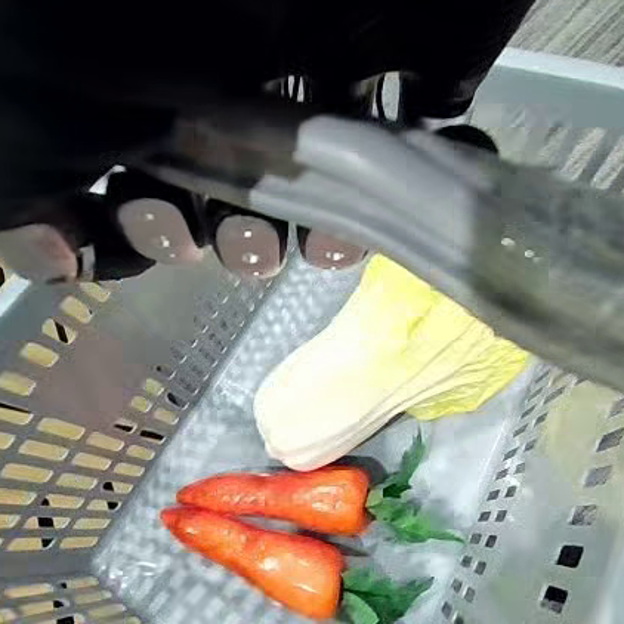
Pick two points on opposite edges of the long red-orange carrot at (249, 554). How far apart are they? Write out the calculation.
Actual span ≈ 12.4 cm
Edges: (165, 524), (340, 588)
Apparent span = √((340 − 165)² + (588 − 524)²) = 186 px
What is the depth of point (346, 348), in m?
0.297
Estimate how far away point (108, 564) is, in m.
0.314
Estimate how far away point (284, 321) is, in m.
0.371
